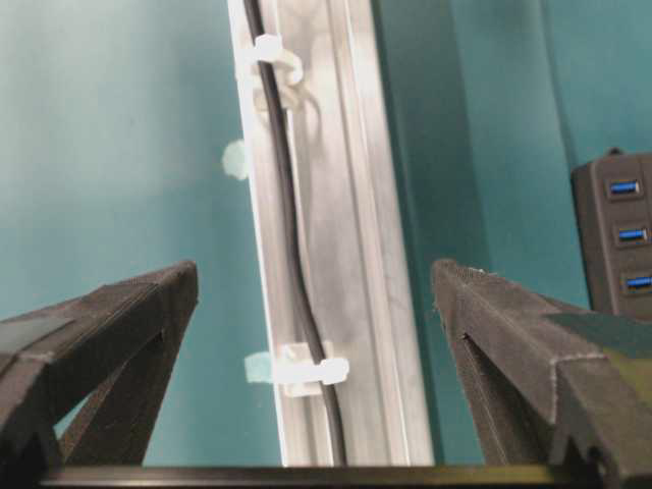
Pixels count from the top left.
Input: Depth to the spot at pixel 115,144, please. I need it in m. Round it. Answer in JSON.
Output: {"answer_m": 0.29}
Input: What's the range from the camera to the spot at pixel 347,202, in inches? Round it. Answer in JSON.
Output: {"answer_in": 11}
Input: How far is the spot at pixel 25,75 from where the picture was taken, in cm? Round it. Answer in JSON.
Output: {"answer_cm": 29}
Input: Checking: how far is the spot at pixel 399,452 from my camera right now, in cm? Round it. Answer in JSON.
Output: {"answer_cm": 27}
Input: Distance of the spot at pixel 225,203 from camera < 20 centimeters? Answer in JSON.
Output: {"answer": false}
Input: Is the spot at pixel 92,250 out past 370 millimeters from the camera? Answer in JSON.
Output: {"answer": false}
